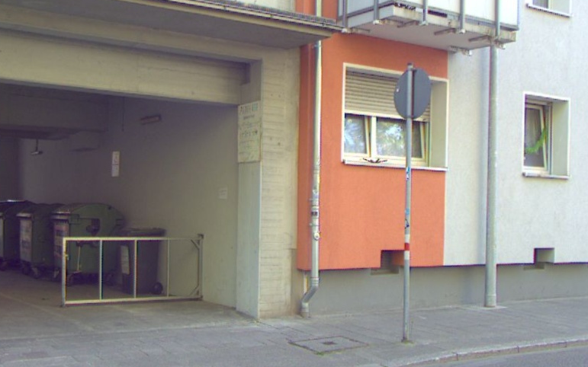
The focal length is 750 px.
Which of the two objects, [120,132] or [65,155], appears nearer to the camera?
[120,132]

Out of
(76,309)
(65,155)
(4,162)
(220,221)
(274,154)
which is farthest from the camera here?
(4,162)

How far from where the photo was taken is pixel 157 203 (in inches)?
491

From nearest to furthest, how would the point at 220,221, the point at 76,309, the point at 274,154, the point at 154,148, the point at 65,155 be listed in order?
the point at 76,309, the point at 274,154, the point at 220,221, the point at 154,148, the point at 65,155

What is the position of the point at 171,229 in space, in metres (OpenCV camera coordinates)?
(-2.02, 0.73, 12.12)

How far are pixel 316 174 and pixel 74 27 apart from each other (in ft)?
12.6

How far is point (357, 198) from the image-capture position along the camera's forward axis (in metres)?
11.0

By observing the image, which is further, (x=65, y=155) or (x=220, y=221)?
(x=65, y=155)

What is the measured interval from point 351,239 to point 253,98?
2439mm

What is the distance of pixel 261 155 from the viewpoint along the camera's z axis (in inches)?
399

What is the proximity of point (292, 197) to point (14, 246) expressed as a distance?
7646 millimetres

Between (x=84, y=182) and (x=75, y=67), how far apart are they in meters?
6.17

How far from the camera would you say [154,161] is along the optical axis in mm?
12613

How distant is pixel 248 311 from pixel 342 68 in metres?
3.72

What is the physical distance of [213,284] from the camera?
11.1m

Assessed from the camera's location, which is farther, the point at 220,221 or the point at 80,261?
the point at 80,261

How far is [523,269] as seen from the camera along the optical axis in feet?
45.0

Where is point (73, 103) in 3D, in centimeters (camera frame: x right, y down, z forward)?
(-417, -146, 1382)

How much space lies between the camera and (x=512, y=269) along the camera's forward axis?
1358 centimetres

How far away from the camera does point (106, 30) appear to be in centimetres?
877

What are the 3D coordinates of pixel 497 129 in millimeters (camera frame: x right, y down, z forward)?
(3253, -838, 12994)

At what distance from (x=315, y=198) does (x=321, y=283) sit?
120cm

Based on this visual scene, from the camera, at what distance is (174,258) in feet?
39.6
